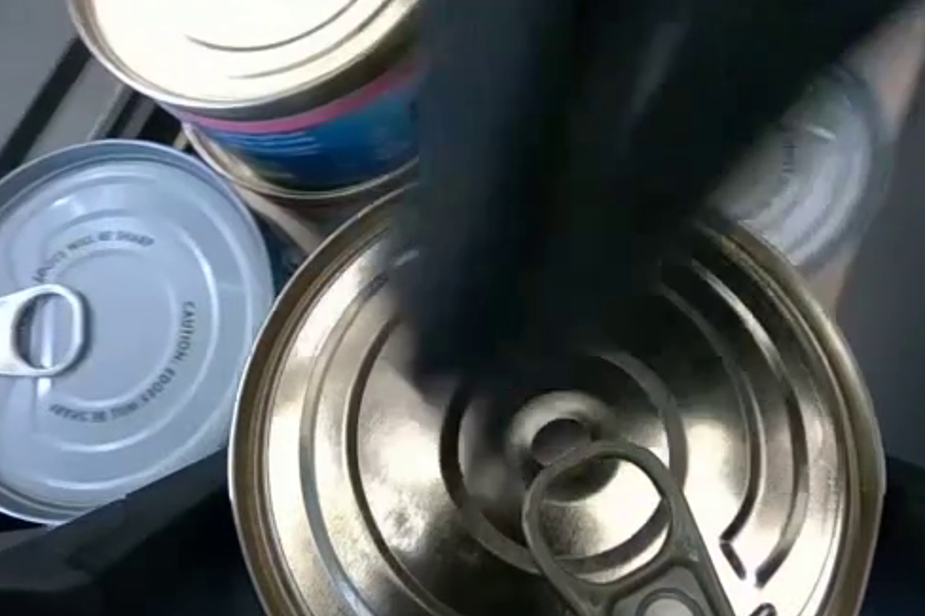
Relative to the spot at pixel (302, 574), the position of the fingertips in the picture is higher.
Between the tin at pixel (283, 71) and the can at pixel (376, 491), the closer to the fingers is the can.
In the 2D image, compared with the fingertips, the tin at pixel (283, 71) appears higher.
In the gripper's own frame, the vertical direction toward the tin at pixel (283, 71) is up.
